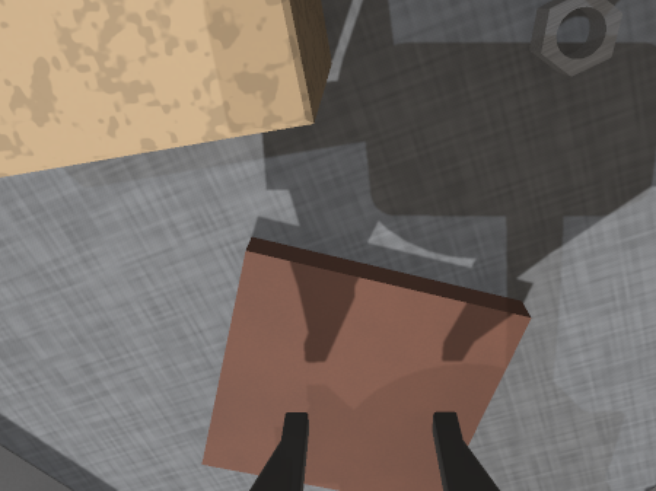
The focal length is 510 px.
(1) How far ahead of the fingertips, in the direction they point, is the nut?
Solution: 2 centimetres.
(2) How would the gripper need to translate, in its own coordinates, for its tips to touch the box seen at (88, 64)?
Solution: Left: 4 centimetres / up: 10 centimetres / back: 4 centimetres.
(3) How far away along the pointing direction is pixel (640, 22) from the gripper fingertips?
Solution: 3 centimetres.
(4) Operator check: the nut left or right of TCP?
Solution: Right.
